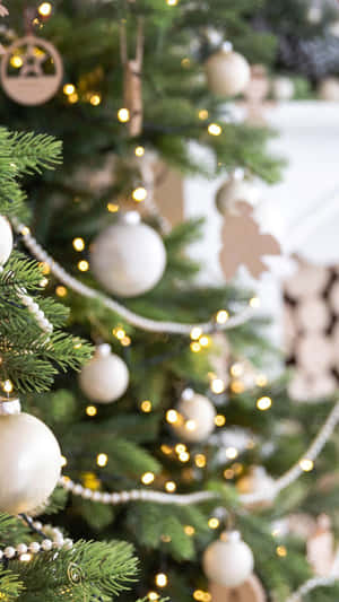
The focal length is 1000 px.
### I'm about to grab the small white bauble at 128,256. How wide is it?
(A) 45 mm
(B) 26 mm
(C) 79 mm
(C)

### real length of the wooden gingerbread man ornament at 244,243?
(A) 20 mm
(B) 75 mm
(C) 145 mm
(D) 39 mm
(B)

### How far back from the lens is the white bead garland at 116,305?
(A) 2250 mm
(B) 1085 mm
(B)

